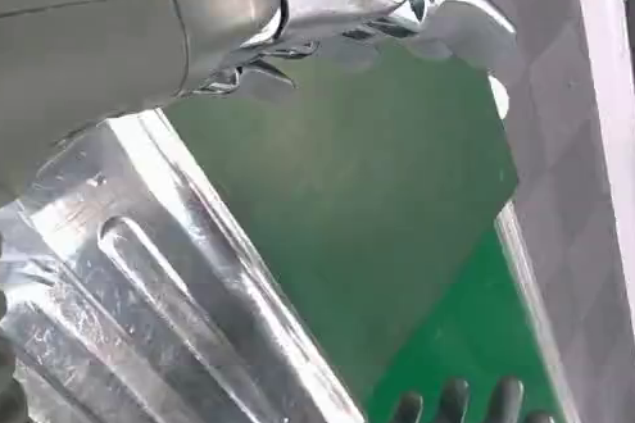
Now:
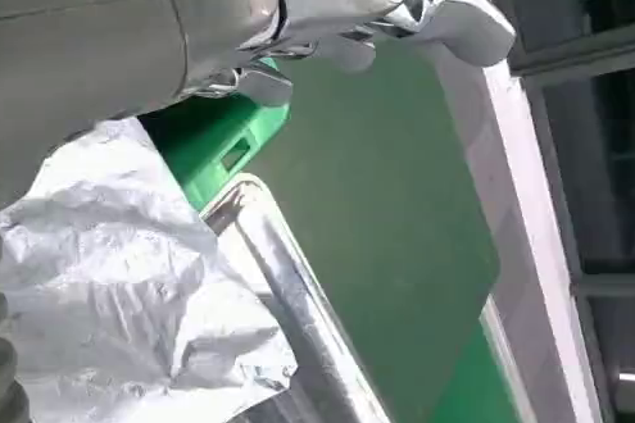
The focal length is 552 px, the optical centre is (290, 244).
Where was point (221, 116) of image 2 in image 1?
out of view
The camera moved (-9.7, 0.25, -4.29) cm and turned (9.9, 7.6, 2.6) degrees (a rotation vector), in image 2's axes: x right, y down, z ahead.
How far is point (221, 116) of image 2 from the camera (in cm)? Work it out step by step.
Match in image 1: out of view, so can't triangulate
Depth by eye ~ 27.3 cm
